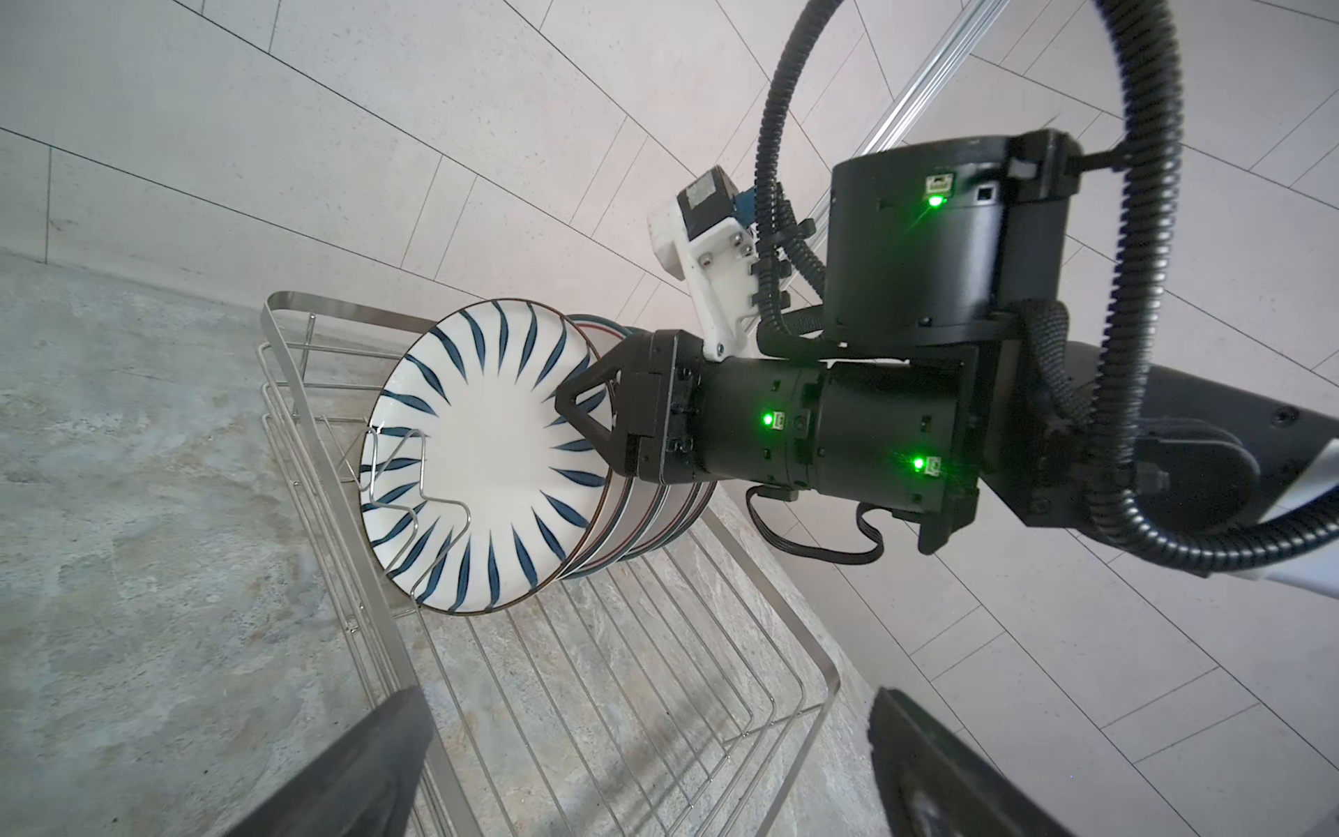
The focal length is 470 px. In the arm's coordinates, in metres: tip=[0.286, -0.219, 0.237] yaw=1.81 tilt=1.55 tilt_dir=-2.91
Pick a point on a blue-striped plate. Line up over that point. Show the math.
Blue-striped plate: at (478, 463)
Going straight down, the gripper lands: below the image
Gap right in the image ≈ -0.054 m
Gap up in the image ≈ 0.223 m
Image right, in the arm's axes = (cos(yaw), sin(yaw)) = (cos(1.81), sin(1.81)) = (-0.237, 0.972)
Image up, in the arm's axes = (-sin(yaw), cos(yaw)) = (-0.972, -0.237)
Move = gap right × image right + gap up × image up = -0.054 × (-0.237, 0.972) + 0.223 × (-0.972, -0.237) = (-0.204, -0.105) m
New position = tip + move = (0.286, -0.219) + (-0.204, -0.105) = (0.082, -0.324) m
Length of the move = √((-0.204)² + (-0.105)²) = 0.229 m
Lined up already (within 0.02 m)? 0.229 ≥ 0.02, so no
